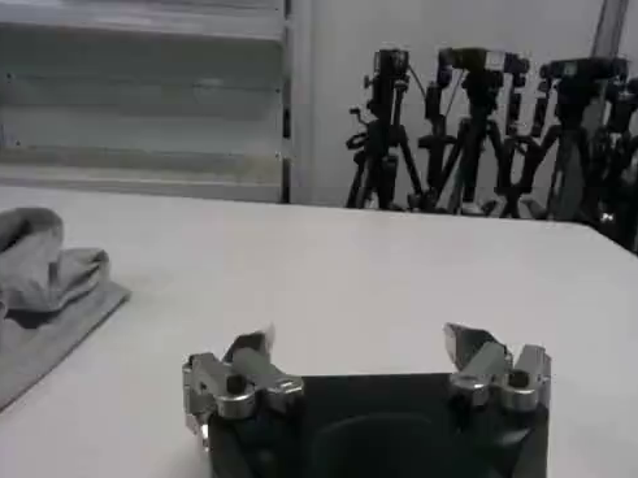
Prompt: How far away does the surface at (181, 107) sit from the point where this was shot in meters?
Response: 1.4

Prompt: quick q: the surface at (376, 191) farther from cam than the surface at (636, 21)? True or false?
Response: False

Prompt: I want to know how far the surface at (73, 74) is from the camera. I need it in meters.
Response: 1.3

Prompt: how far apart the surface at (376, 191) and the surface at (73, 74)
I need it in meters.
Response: 1.0

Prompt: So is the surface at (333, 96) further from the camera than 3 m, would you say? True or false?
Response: False

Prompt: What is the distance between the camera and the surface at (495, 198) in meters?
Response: 1.3

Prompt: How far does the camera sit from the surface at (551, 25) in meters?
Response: 1.5

